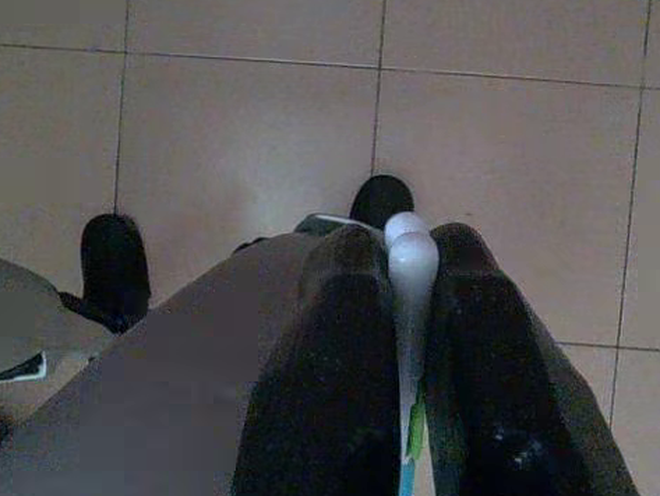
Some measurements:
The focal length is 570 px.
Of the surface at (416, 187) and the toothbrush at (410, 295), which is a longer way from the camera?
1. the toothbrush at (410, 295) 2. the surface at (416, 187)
2
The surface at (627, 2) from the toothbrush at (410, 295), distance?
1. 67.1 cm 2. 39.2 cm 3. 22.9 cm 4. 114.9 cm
1
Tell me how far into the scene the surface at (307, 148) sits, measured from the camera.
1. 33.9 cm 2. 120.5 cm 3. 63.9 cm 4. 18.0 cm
3
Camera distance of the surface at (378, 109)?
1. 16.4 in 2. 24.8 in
2
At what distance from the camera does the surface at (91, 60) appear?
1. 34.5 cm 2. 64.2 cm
2
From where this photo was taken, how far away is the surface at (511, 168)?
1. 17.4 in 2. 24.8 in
2
